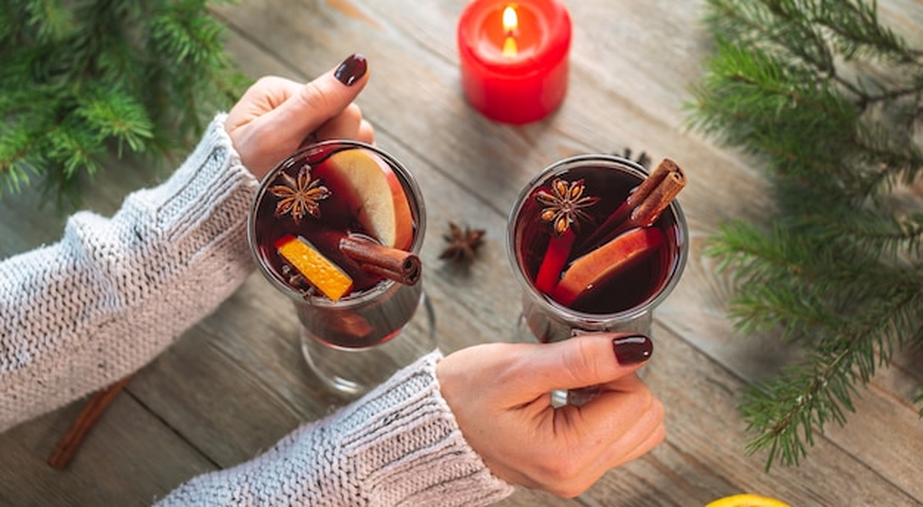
Q: Checking: how far is the star anise at (300, 195) from my camera right now?
(A) 17 cm
(B) 66 cm
(C) 33 cm
(D) 8 cm
A: B
Q: Checking: how far is the glass of mulled wine at (345, 261) from my camera right now?
(A) 45 cm
(B) 66 cm
A: B
Q: Checking: how far is the cinnamon stick at (642, 204) from my camera right now?
(A) 64 cm
(B) 10 cm
(C) 19 cm
(D) 34 cm
A: A
Q: Checking: how far is the surface at (807, 189) from my camera right now?
(A) 80 cm
(B) 129 cm
(C) 337 cm
(D) 208 cm
A: A
Q: Checking: how far is the surface at (360, 227) from my camera right now?
(A) 67 cm
(B) 127 cm
(C) 35 cm
A: A
